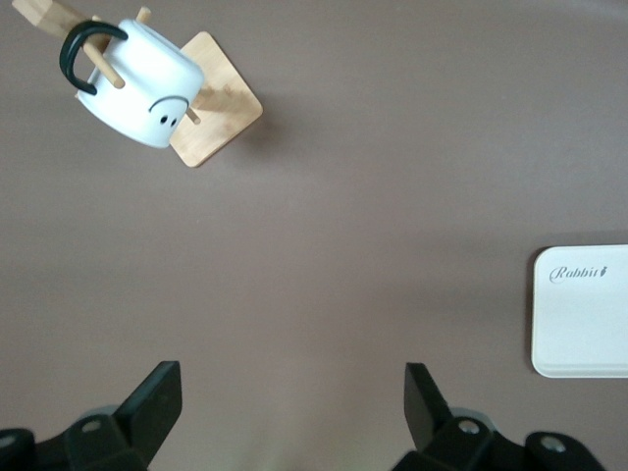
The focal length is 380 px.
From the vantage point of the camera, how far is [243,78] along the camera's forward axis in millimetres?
614

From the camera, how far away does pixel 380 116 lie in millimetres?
606

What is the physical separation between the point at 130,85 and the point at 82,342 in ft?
1.83

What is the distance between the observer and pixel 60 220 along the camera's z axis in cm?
67.2

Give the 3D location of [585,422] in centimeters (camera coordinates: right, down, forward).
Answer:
(45.5, 31.1, 64.1)

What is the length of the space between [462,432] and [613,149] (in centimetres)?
66.6

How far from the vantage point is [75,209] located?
66.7cm

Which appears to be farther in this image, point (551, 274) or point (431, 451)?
point (551, 274)

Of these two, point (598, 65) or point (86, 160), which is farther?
point (86, 160)

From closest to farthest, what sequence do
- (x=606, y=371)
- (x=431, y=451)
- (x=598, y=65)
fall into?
(x=431, y=451) < (x=598, y=65) < (x=606, y=371)

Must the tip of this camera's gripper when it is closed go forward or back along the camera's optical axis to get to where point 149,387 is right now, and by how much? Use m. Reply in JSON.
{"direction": "back", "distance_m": 0.037}

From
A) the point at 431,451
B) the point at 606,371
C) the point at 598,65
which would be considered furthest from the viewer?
the point at 606,371

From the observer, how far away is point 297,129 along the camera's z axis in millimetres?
619

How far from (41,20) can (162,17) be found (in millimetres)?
366

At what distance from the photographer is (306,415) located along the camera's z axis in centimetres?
68.1

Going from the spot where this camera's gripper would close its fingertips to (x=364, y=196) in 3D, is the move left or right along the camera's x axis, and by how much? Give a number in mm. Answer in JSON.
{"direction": "right", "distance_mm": 88}

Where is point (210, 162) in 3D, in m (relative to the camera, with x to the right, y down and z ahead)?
(-0.179, -0.130, 0.637)

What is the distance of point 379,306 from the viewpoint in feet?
2.12

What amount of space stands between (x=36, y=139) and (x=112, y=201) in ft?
0.56

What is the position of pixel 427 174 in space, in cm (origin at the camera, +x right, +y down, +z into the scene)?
(17.7, -10.5, 61.1)

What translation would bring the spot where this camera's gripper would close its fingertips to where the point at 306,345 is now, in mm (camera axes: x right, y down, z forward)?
(-8, 124, 500)

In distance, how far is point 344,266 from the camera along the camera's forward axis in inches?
25.25

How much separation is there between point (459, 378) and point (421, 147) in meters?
0.40

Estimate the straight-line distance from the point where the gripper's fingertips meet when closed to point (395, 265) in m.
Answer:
0.49

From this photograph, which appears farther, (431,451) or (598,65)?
(598,65)

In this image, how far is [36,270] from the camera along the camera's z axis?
688 millimetres

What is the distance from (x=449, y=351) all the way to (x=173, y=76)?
578mm
